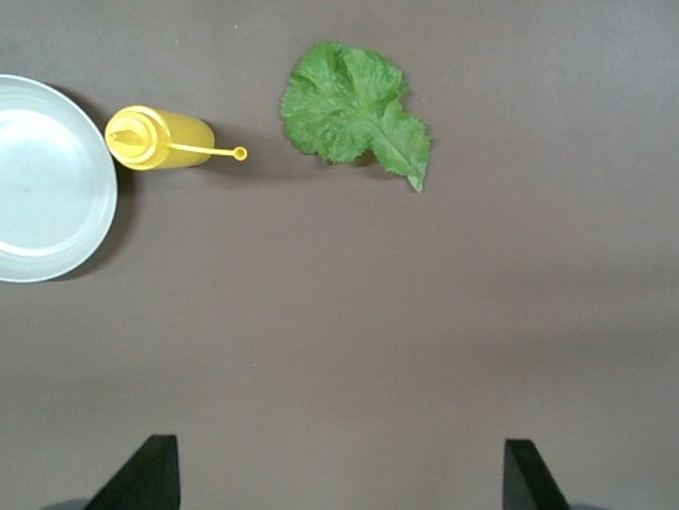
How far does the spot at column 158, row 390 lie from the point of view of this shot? It's roughly 24.3 in from the lens.
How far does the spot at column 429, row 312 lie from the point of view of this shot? It's roughly 23.2 in from the lens.
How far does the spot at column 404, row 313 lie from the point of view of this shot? It's roughly 23.2 in from the lens.
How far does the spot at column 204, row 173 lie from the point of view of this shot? It's roughly 22.4 in from the lens.
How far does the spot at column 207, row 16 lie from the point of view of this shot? It's roughly 21.2 in from the lens.
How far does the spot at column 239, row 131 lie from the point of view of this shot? It's roughly 22.1 in from the lens.
